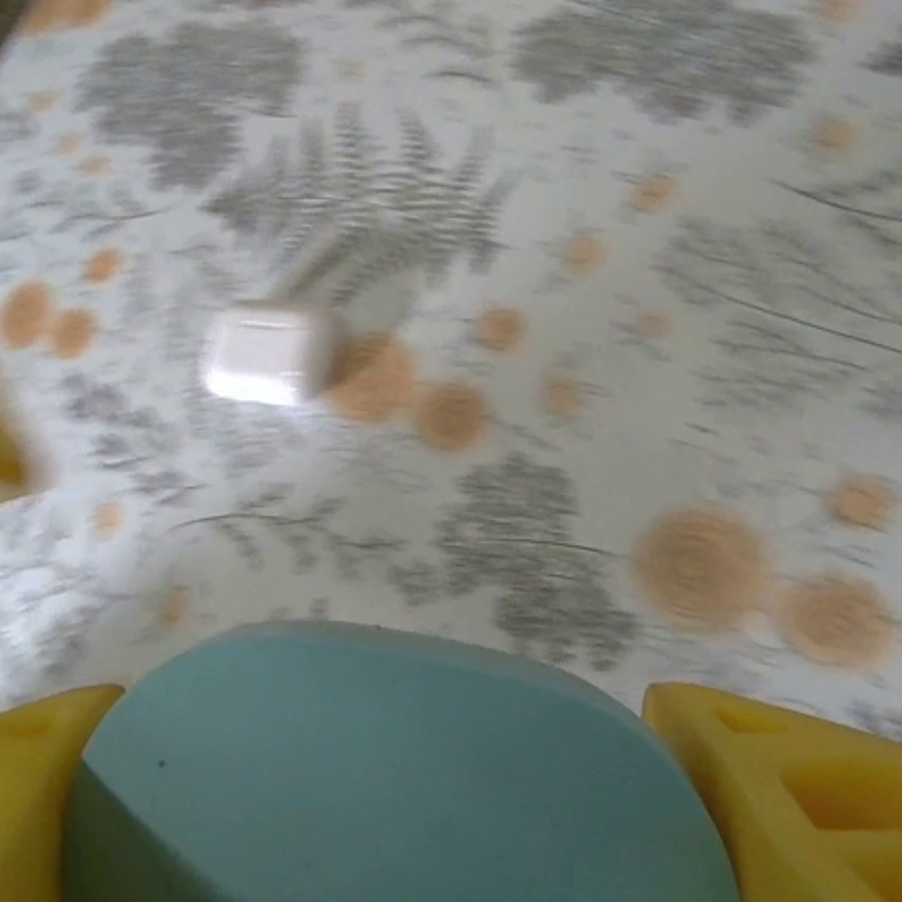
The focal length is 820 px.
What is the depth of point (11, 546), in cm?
40.0
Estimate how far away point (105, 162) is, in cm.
45.0
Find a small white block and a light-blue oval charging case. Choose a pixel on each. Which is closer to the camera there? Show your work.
Small white block: pixel (271, 347), depth: about 34.1 cm
Light-blue oval charging case: pixel (298, 770), depth: about 7.0 cm
Compare the depths: 7.0 < 34.1
Closer to the camera: light-blue oval charging case
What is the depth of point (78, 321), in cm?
42.4
